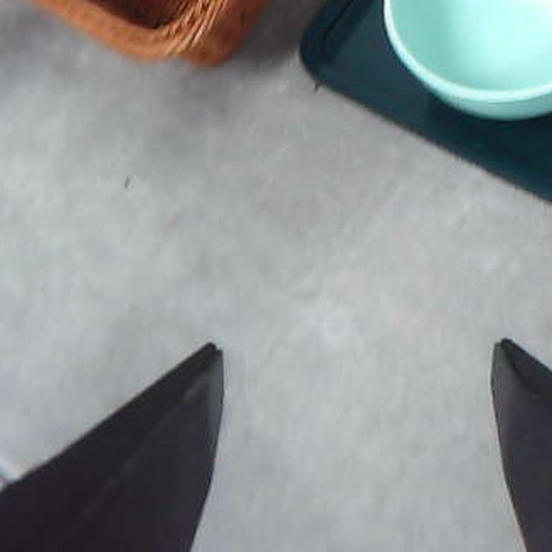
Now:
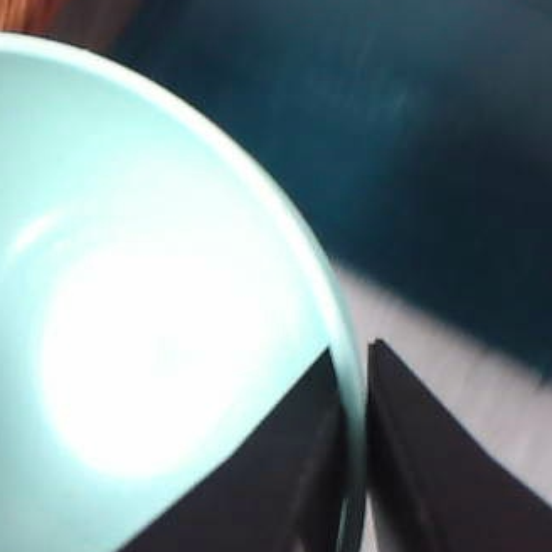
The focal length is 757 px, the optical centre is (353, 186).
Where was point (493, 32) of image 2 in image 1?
out of view
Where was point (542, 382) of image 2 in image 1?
out of view
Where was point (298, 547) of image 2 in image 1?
on the gripper
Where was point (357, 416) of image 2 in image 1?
on the gripper
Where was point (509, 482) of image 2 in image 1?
on the gripper
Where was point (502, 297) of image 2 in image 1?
out of view
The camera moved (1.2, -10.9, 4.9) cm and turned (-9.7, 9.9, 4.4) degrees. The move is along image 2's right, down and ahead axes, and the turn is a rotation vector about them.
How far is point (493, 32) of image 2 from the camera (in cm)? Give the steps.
Match in image 1: out of view, so can't triangulate
Depth ≈ 33.6 cm
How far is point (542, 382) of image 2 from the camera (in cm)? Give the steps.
Match in image 1: out of view, so can't triangulate
Depth ≈ 30.3 cm
